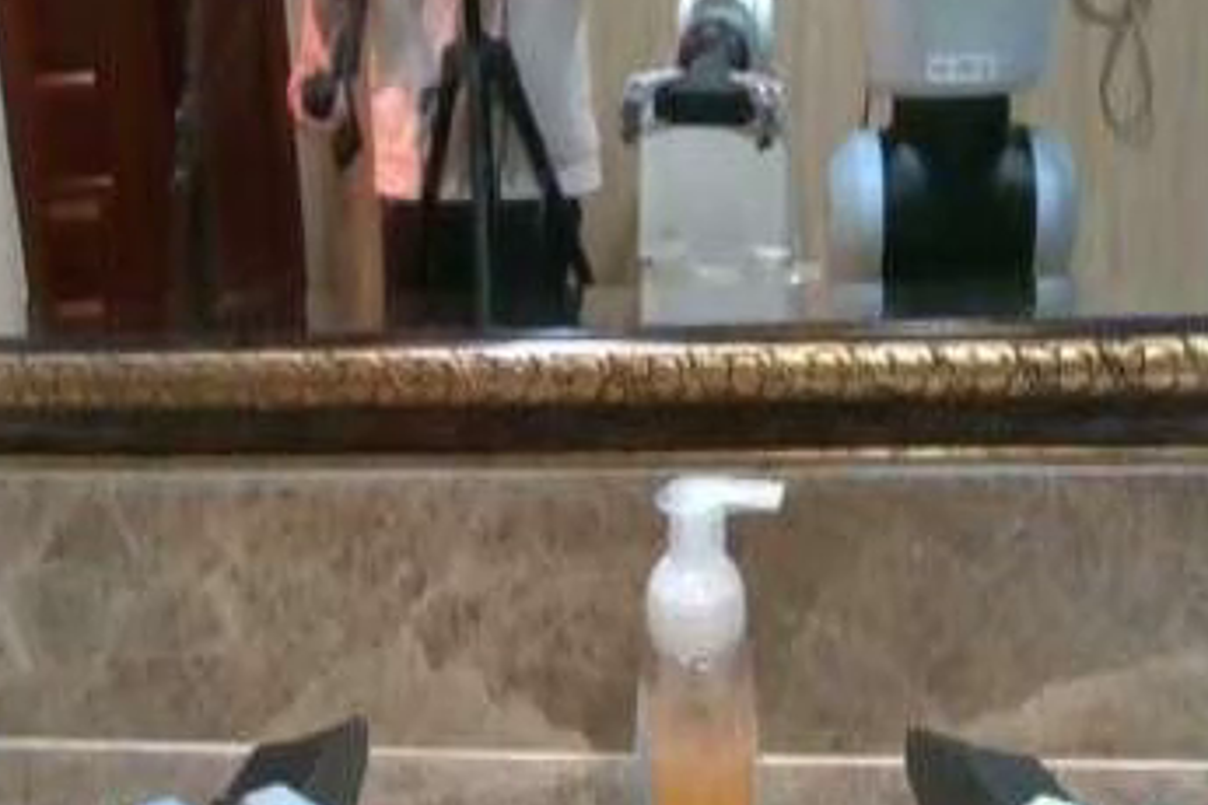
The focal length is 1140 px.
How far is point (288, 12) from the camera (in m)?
1.887
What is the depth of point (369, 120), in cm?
145.5
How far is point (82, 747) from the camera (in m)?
0.631
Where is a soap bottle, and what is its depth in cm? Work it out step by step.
Location: (695, 691)
Edges: (643, 678), (751, 685)
Span in pixels = √((751 − 643)² + (685 − 678)²) = 108 px
Real span ≈ 4.5 cm
Depth = focal length × real span ÷ span in pixels = 1140 × 4.5 ÷ 108 = 47.5 cm
